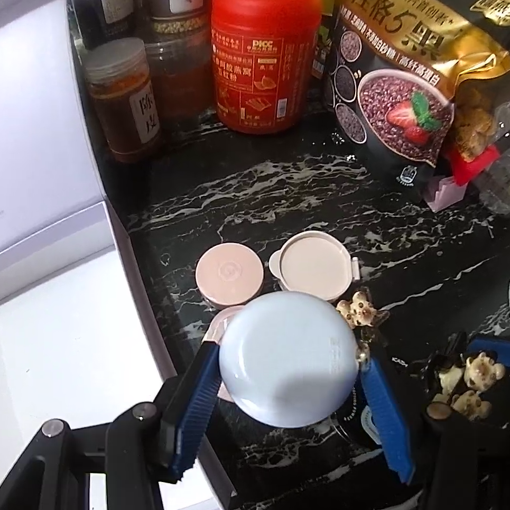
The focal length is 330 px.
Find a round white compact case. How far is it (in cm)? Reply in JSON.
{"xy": [289, 366], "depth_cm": 10.2}
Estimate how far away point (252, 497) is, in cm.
18.3
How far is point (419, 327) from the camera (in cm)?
25.5
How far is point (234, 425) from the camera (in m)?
0.206
